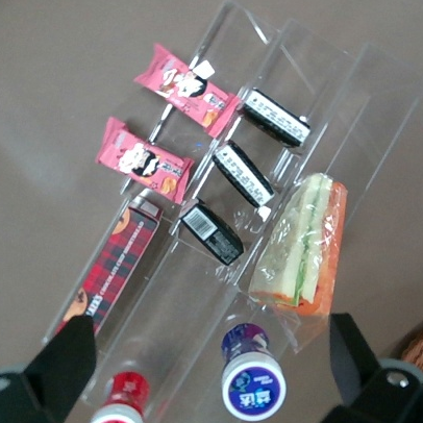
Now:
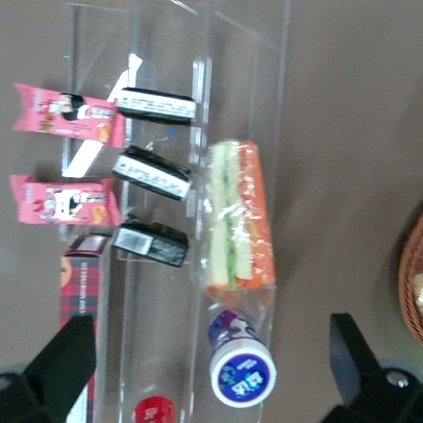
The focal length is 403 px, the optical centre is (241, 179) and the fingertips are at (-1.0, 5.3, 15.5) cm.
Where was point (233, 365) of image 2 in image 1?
[252, 374]
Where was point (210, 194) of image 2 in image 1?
[294, 214]
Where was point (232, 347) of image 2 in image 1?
[256, 358]
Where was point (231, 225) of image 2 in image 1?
[308, 249]
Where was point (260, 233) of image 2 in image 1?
[329, 267]
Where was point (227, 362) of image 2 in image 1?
[247, 369]
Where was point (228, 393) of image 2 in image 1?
[234, 399]
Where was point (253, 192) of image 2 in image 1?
[333, 229]
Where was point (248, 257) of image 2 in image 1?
[314, 284]
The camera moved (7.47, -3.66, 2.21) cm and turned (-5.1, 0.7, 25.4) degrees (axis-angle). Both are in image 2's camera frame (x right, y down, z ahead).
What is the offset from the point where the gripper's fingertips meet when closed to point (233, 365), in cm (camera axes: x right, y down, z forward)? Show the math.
In image 1: (252, 374)
Lens distortion: small
Without the rotation = (252, 374) rotated by (5.1, -0.7, -25.4) degrees = (319, 311)
Parallax in x = 319 − 233 = 86 px
Pixels from centre = 319 − 241 = 78 px
Depth = (focal length × move right − pixels from centre × move ahead) ÷ parallax = (403 × 7.47 − 78 × 2.21) ÷ 86 = (3010.41 − 172.38) ÷ 86 = 2838.03 ÷ 86 = 33.0 cm
Right of the camera = (x − centre x) × depth ÷ focal length = (233 − 241) × 33.0 ÷ 403 = -0.7 cm
Down from the camera = (y − centre y) × depth ÷ focal length = (365 − 179) × 33.0 ÷ 403 = 15.2 cm
Offset = (right, down, depth) − fingertips = (-0.7, 15.2, 33.0) − (-1.0, 5.3, 15.5) = (0.3, 9.9, 17.5) cm
If I closed now, would that point be between the fingertips? no
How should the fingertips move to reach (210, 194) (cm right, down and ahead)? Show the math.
In image 1: (294, 214)
Lens distortion: small
Without the rotation = (294, 214) rotated by (5.1, -0.7, -25.4) degrees = (291, 154)
Parallax in x = 291 − 210 = 81 px
Pixels from centre = 291 − 241 = 50 px
Depth = (focal length × move right − pixels from centre × move ahead) ÷ parallax = (403 × 7.47 − 50 × 2.21) ÷ 81 = (3010.41 − 110.5) ÷ 81 = 2899.91 ÷ 81 = 35.8 cm
Right of the camera = (x − centre x) × depth ÷ focal length = (210 − 241) × 35.8 ÷ 403 = -2.8 cm
Down from the camera = (y − centre y) × depth ÷ focal length = (194 − 179) × 35.8 ÷ 403 = 1.3 cm
Offset = (right, down, depth) − fingertips = (-2.8, 1.3, 35.8) − (-1.0, 5.3, 15.5) = (-1.8, -4.0, 20.3) cm
If I closed now, would that point be between the fingertips? no
